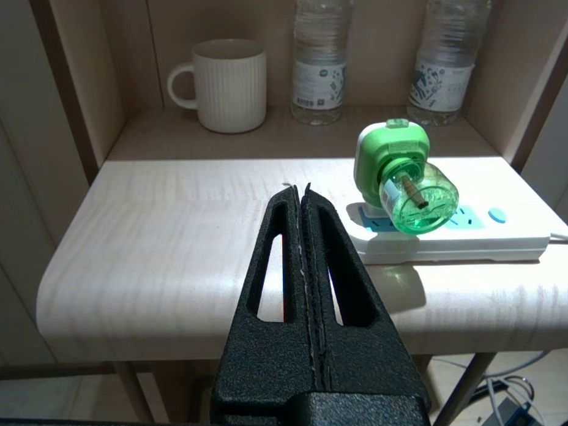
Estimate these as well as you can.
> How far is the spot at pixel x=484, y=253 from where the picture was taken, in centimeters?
34.1
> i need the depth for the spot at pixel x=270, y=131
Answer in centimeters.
50.8
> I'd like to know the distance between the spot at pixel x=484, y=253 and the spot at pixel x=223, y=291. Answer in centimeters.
22.1
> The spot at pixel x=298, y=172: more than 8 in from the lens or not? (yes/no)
yes
